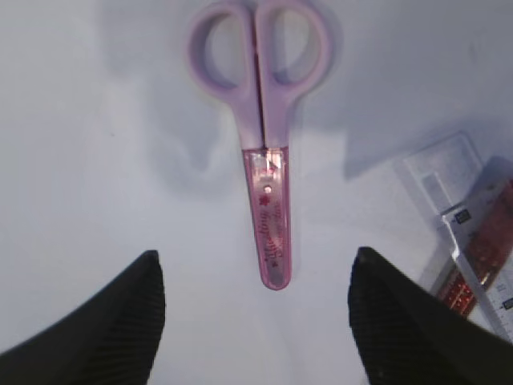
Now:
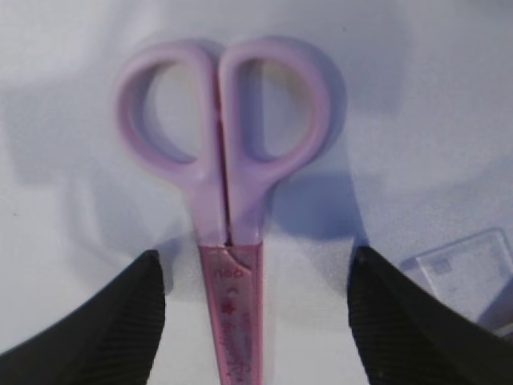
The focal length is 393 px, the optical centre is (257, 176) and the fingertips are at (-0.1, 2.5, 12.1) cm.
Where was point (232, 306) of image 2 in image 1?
[267, 199]
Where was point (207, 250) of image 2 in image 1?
[248, 153]
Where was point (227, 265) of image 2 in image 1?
[263, 164]
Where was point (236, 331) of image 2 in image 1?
[271, 221]
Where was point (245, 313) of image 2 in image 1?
[277, 204]
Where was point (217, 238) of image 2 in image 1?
[255, 143]
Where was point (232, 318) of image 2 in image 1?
[268, 209]
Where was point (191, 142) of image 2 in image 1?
[236, 74]
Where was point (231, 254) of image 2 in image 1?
[266, 156]
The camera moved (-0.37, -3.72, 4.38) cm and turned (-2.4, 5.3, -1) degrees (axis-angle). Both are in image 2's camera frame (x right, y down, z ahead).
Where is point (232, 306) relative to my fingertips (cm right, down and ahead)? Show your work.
Match in image 1: (267, 199)
Lens distortion: small
With the camera's turn undone = (267, 199) rotated by (2.4, -5.3, 1) degrees = (230, 182)
Parallax in y = 182 - 306 = -124 px
Pixels from centre = 182 - 176 = 6 px
Depth = (focal length * move down - pixels from centre * move ahead) / parallax = (393 * (-3.72) - 6 * 4.38) / (-124) = (-1461.96 - 26.28) / (-124) = -1488.24 / (-124) = 12.0 cm
Right of the camera = (x - centre x) * depth / focal length = (232 - 257) * 12.0 / 393 = -0.8 cm
Down from the camera = (y - centre y) * depth / focal length = (306 - 176) * 12.0 / 393 = 4.0 cm
From the fingertips = (right, down, depth) - fingertips = (-0.8, 4.0, 12.0) - (-0.1, 2.5, 12.1) = (-0.7, 1.5, -0.1) cm
Between the fingers? maybe
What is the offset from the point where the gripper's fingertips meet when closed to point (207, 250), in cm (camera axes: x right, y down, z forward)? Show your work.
Match in image 1: (248, 153)
Lens distortion: small
With the camera's turn undone = (248, 153) rotated by (2.4, -5.3, 1) degrees = (212, 136)
Parallax in y = 136 - 250 = -114 px
Pixels from centre = 136 - 176 = -40 px
Depth = (focal length * move down - pixels from centre * move ahead) / parallax = (393 * (-3.72) - (-40) * 4.38) / (-114) = (-1461.96 - (-175.2)) / (-114) = -1286.76 / (-114) = 11.3 cm
Right of the camera = (x - centre x) * depth / focal length = (207 - 257) * 11.3 / 393 = -1.4 cm
Down from the camera = (y - centre y) * depth / focal length = (250 - 176) * 11.3 / 393 = 2.1 cm
From the fingertips = (right, down, depth) - fingertips = (-1.4, 2.1, 11.3) - (-0.1, 2.5, 12.1) = (-1.3, -0.4, -0.8) cm
Between the fingers? yes
